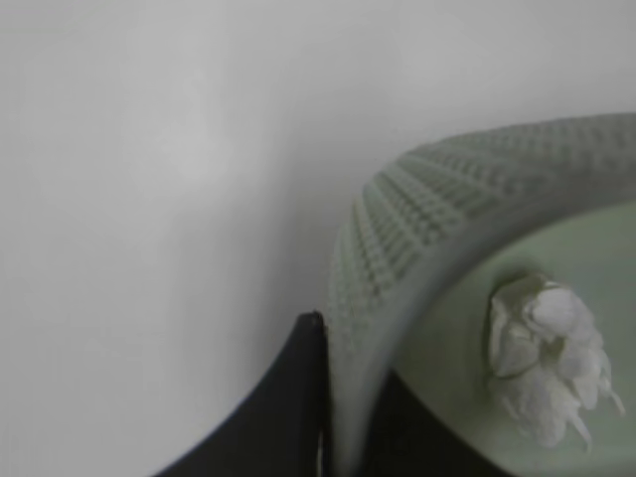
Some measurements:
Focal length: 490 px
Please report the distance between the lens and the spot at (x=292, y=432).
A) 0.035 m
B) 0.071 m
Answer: B) 0.071 m
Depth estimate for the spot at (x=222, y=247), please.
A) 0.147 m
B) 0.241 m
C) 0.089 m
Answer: B) 0.241 m
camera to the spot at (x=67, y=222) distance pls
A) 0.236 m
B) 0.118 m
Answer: A) 0.236 m
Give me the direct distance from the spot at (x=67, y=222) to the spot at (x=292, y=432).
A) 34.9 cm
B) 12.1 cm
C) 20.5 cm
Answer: C) 20.5 cm
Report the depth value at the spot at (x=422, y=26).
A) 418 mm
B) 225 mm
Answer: B) 225 mm
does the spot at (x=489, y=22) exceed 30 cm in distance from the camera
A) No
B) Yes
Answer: A) No
